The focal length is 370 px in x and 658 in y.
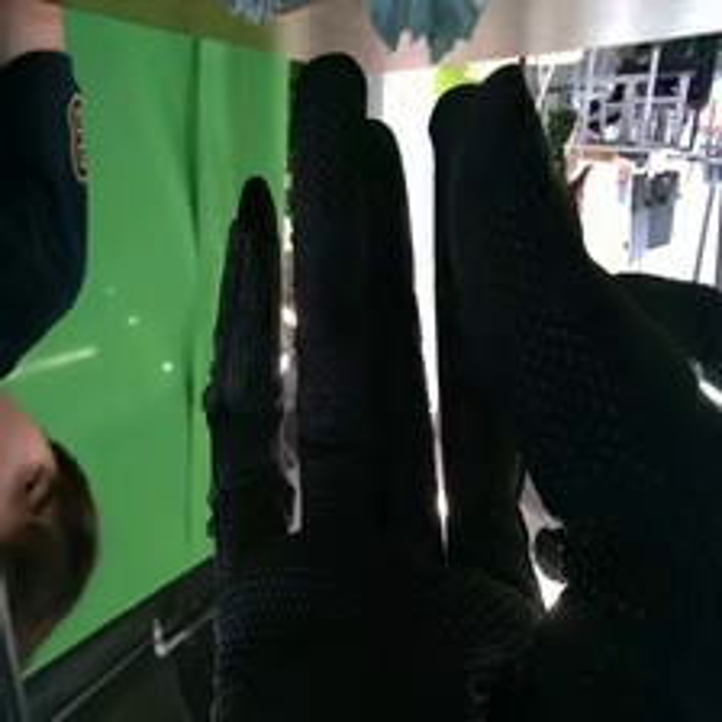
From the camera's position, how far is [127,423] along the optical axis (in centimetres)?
120.9

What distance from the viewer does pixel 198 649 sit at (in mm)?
2523

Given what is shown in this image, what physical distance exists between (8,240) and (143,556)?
0.955 meters

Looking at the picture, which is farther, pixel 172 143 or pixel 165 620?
pixel 165 620

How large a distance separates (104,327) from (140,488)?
355 millimetres

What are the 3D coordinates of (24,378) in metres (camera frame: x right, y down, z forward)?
(-0.945, 0.031, 1.003)

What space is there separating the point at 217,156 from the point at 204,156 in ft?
0.143

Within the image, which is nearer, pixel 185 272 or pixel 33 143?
pixel 33 143

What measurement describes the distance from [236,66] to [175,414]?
0.725m

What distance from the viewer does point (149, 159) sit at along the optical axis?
3.631 ft

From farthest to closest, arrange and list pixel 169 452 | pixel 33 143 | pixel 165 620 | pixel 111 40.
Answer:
pixel 165 620, pixel 169 452, pixel 111 40, pixel 33 143

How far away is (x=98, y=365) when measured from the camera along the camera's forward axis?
1.120 meters

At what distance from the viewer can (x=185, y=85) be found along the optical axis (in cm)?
113.7

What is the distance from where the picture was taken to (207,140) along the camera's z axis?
1.210 metres

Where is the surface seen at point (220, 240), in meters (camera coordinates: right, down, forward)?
(-0.514, -0.239, 1.299)

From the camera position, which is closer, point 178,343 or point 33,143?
point 33,143

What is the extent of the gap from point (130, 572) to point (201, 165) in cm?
85.8

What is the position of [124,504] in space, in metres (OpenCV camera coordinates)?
(-0.834, 0.284, 1.252)

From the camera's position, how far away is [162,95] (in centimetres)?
110.1

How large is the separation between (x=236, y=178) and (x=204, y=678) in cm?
206.6

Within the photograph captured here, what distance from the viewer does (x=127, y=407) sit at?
1.199 metres

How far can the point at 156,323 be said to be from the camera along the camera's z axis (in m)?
1.209

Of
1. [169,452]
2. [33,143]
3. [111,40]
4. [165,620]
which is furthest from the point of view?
[165,620]
